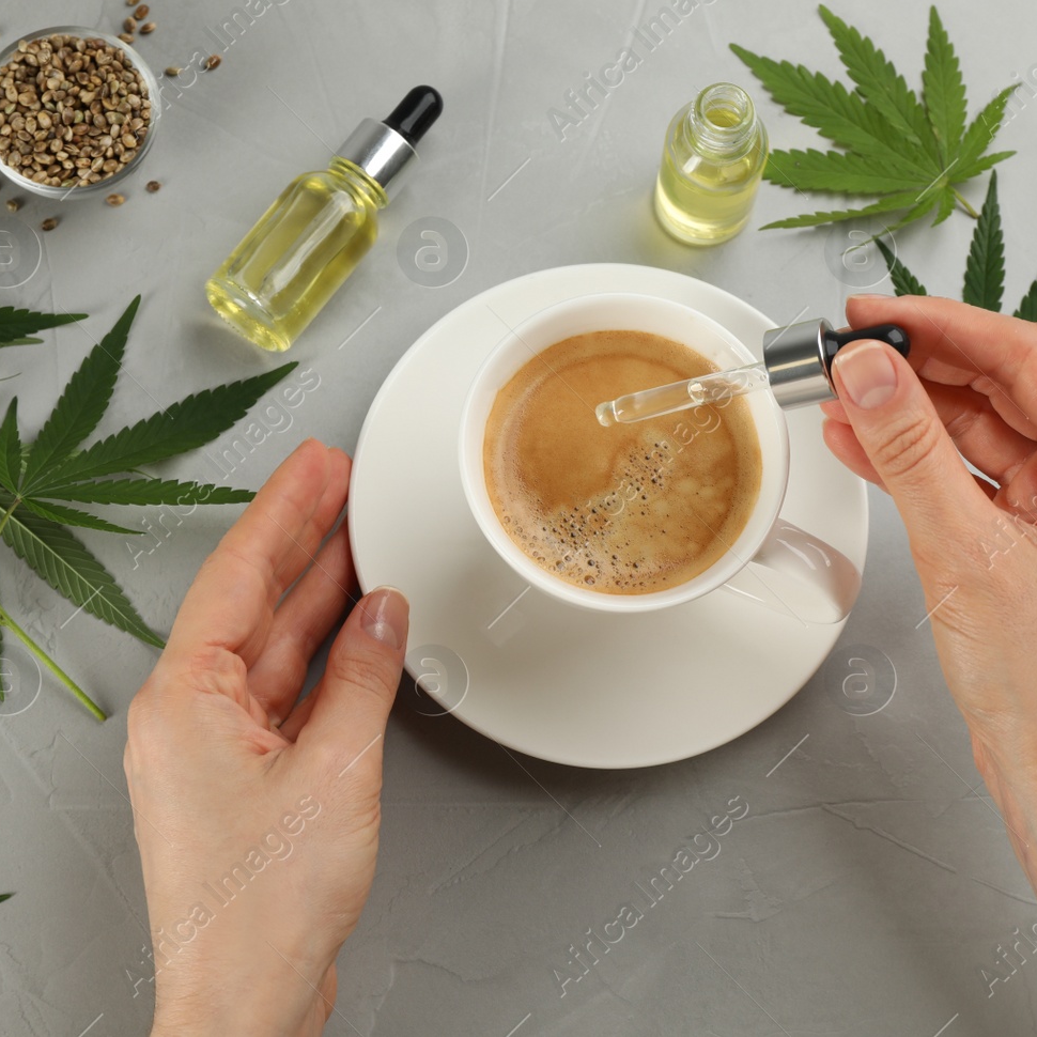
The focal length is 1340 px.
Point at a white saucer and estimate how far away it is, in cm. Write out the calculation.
Position in the image: (550, 639)
Edge pixels: (381, 387), (749, 726)
Span in pixels = sqrt((749 - 381)**2 + (726 - 387)**2) = 500 px
Actual span ~ 13.9 cm
Depth = focal length * actual span / span in pixels = 1340 * 13.9 / 500 = 37.3 cm
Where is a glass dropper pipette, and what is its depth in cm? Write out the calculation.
Position in the image: (772, 372)
Edge pixels: (594, 417), (902, 331)
Span in pixels = sqrt((902 - 594)**2 + (417 - 331)**2) = 320 px
Actual span ~ 7.9 cm
Depth = focal length * actual span / span in pixels = 1340 * 7.9 / 320 = 33.1 cm
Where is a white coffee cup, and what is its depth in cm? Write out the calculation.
Position in the image: (758, 540)
Edge pixels: (501, 341), (848, 615)
Span in pixels = sqrt((848 - 501)**2 + (615 - 341)**2) = 442 px
Actual span ~ 11.4 cm
Depth = focal length * actual span / span in pixels = 1340 * 11.4 / 442 = 34.6 cm
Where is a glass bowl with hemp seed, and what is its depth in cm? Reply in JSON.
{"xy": [67, 112], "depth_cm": 40.2}
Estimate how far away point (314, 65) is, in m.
0.427
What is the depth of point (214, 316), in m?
0.417
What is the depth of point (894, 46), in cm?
44.1
